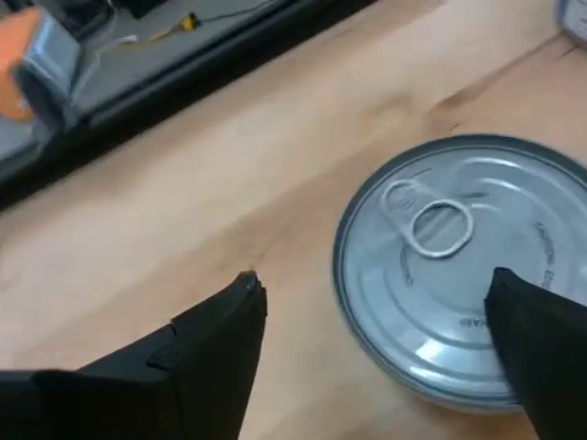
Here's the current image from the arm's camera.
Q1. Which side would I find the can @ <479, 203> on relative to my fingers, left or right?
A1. Right

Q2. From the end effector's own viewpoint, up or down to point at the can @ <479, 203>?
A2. Up

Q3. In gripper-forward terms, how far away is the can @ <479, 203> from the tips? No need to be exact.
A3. 23 millimeters

